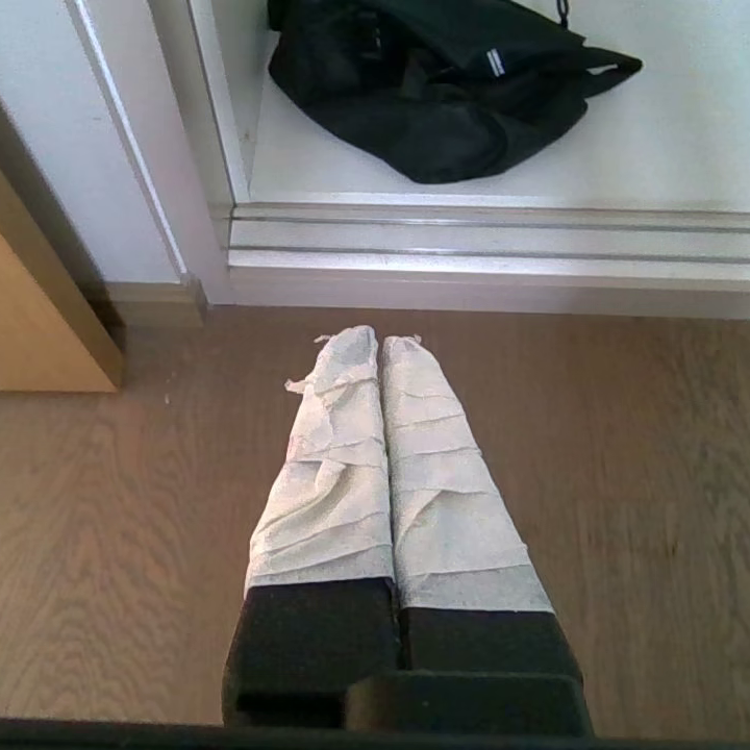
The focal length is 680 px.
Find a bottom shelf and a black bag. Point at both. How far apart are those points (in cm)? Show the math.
Bottom shelf: pixel (732, 125), depth ≈ 80.8 cm
Black bag: pixel (441, 88), depth ≈ 72.9 cm
Offset in the image plane ≈ 37.1 cm
Depth offset = 80.8 − 72.9 = 7.9 cm
Straight-line distance = √(offset in the image plane² + depth offset²) = √(37.1² + 7.9²) = 37.9 cm
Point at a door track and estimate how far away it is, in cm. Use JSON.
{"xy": [555, 234], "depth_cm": 76.3}
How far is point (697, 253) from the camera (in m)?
0.743
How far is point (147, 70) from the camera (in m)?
0.506
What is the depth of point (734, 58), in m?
0.847
